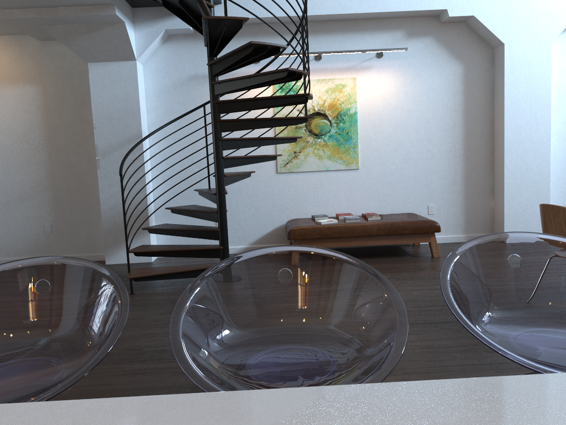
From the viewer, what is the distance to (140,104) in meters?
6.14

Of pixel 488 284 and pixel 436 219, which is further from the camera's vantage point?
pixel 436 219

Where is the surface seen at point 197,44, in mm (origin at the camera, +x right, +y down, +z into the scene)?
(-1115, -2176, 6358)

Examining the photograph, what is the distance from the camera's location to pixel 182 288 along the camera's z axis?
4953 millimetres

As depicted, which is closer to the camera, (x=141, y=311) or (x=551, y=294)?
(x=551, y=294)

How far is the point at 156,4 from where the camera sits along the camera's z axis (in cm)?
593

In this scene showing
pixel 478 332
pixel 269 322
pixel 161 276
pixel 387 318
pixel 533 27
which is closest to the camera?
pixel 478 332

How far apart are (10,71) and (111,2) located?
208 cm

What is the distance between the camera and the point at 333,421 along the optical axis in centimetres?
73

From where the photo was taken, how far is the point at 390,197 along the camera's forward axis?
663cm

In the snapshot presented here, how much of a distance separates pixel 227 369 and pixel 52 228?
6251mm

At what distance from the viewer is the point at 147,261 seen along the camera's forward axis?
635 centimetres

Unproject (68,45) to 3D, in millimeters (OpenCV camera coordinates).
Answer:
(-2562, -1994, 5864)

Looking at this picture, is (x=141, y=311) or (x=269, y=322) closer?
(x=269, y=322)

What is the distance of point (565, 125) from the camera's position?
6.57 meters

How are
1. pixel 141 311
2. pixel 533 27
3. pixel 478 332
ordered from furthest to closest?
pixel 533 27, pixel 141 311, pixel 478 332

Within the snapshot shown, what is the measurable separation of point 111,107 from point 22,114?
1.30m

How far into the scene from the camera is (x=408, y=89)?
6.48 meters

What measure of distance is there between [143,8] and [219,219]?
9.63 feet

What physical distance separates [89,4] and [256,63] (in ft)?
6.86

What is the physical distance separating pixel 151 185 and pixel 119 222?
0.64 m

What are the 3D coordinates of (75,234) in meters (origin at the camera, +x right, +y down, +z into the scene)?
(-2.79, 0.29, 6.60)

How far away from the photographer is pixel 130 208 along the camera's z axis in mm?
6272
